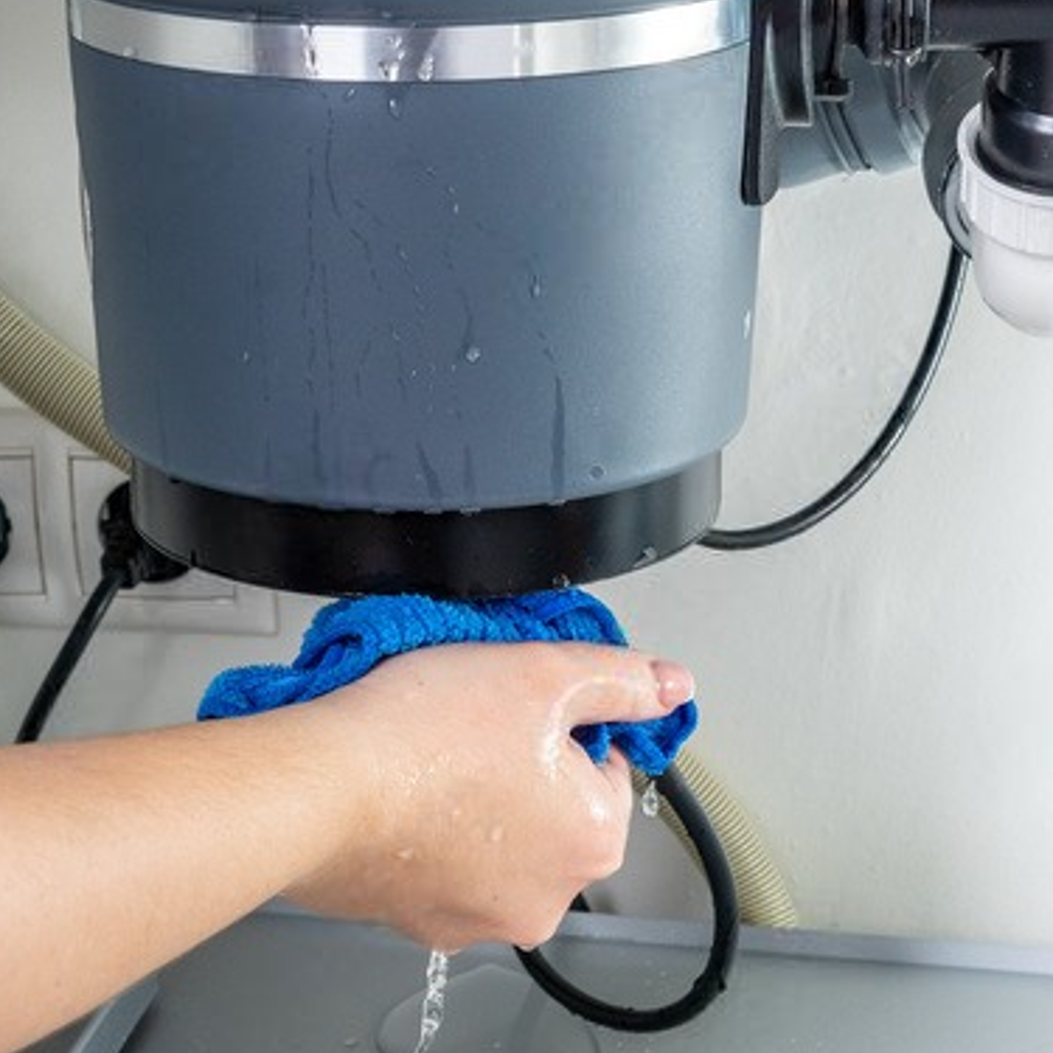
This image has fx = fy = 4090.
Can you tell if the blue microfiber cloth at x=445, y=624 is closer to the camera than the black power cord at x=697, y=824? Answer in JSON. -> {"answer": true}
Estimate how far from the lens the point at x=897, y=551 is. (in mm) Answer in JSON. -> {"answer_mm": 1610}
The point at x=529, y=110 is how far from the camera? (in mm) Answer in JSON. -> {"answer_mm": 1162}
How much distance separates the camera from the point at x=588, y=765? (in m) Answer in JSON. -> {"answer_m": 1.272}
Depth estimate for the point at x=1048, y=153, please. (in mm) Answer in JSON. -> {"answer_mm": 1234}
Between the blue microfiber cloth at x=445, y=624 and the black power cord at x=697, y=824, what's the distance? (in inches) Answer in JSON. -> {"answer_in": 14.9}
